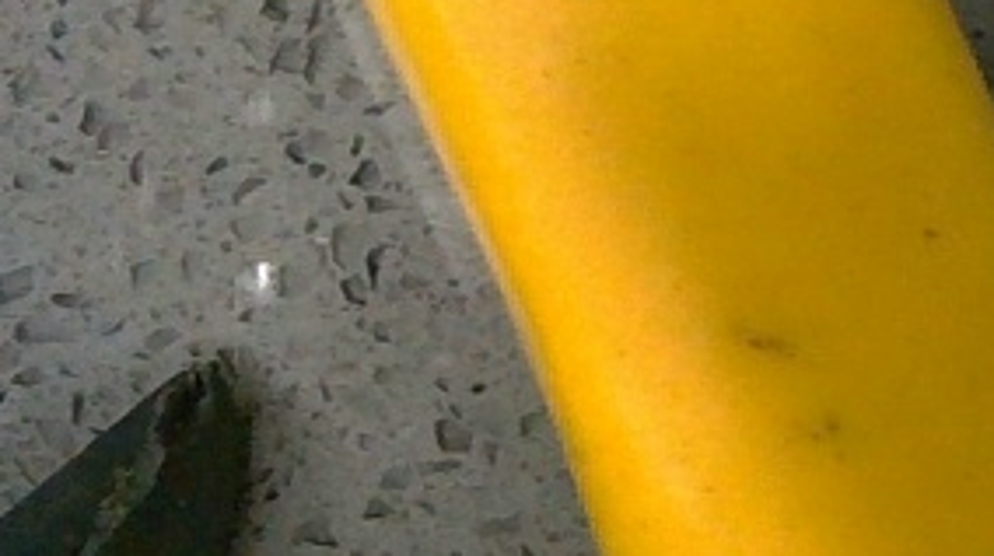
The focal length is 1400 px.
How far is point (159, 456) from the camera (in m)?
0.09
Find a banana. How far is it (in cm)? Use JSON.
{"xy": [680, 173], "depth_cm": 7.8}
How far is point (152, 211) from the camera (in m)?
0.10
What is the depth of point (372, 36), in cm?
11.0
